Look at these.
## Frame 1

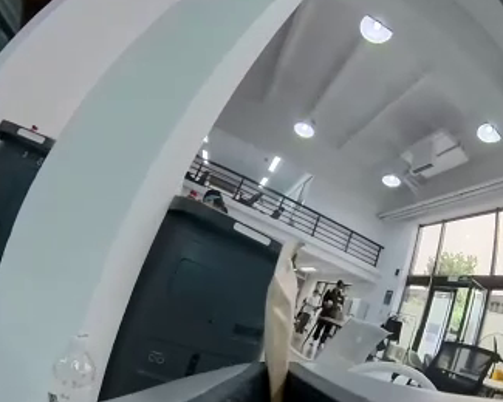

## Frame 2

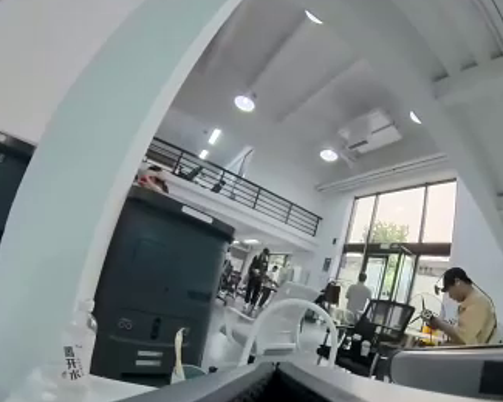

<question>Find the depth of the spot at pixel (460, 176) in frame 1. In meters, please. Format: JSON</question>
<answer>{"estimate_m": 4.41}</answer>
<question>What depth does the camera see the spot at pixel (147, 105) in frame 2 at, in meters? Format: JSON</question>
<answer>{"estimate_m": 0.56}</answer>
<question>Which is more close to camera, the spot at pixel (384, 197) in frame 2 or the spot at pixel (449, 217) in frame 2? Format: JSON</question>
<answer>{"estimate": "spot at pixel (449, 217) in frame 2"}</answer>
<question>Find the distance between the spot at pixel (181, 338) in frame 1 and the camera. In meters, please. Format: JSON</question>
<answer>{"estimate_m": 0.60}</answer>
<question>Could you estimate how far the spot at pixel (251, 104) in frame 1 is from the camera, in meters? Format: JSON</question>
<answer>{"estimate_m": 6.30}</answer>
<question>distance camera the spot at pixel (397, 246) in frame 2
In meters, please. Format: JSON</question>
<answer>{"estimate_m": 5.05}</answer>
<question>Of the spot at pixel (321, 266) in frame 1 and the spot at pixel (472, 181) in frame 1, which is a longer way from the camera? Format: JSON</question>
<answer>{"estimate": "spot at pixel (321, 266) in frame 1"}</answer>
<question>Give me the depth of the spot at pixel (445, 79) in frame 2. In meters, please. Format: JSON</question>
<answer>{"estimate_m": 1.34}</answer>
